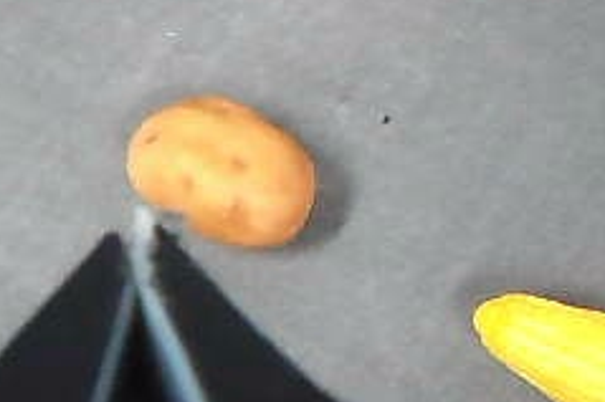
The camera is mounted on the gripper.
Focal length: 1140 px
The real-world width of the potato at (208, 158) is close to 0.059 metres.
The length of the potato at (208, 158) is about 0.087 metres.
